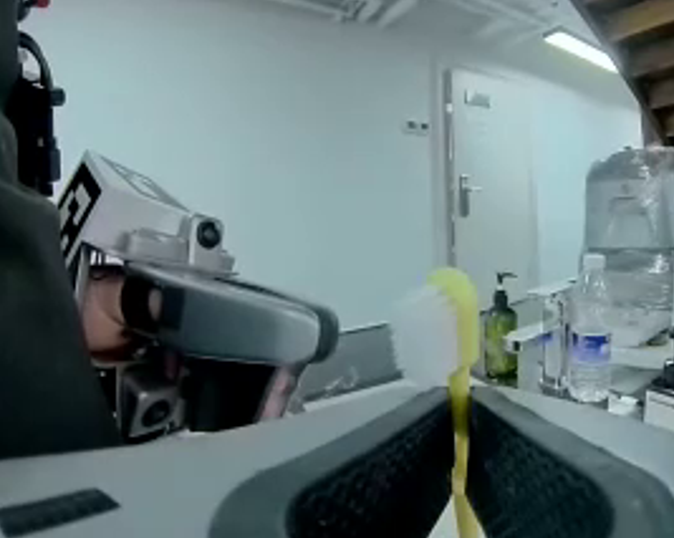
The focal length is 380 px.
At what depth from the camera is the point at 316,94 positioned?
2379 mm

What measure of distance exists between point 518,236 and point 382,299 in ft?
4.37

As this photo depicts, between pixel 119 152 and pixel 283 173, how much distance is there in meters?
0.96

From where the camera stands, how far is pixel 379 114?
8.247 ft

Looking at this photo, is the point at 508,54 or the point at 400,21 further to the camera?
the point at 508,54

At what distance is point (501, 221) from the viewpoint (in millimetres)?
2890

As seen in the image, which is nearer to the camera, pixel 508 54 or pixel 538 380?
pixel 538 380

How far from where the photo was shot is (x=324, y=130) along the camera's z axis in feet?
7.94

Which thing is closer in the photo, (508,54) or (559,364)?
(559,364)

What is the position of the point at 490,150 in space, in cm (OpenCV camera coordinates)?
(120.8, -95.2, 278.8)

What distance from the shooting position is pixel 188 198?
2.25 meters

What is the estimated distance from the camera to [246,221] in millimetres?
2354

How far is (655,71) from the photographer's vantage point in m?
1.40

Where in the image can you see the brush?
[455, 380]

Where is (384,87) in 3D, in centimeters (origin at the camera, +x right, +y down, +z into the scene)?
(28.7, -127.1, 249.8)

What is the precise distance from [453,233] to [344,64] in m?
1.45

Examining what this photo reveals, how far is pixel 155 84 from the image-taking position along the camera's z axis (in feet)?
6.96

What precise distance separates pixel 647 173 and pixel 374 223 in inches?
68.97
